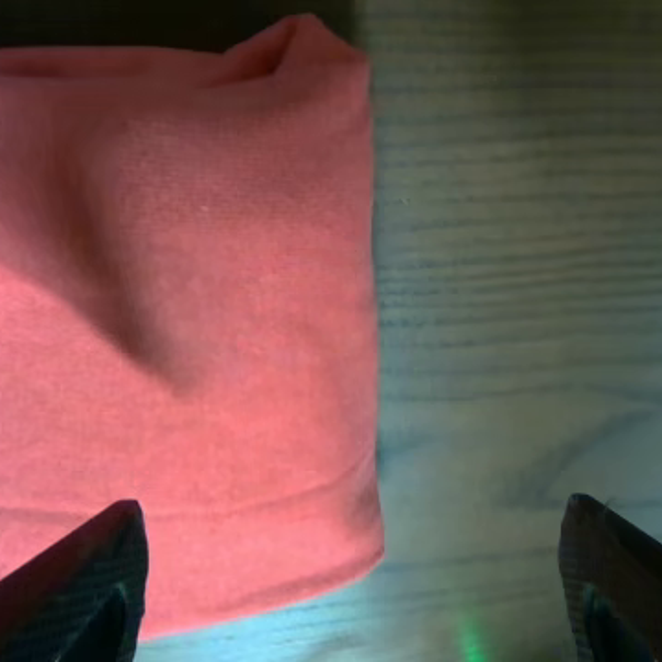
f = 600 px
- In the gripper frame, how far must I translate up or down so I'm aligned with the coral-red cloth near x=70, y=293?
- up by 1.2 inches
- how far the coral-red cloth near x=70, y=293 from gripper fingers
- approx. 2.7 inches
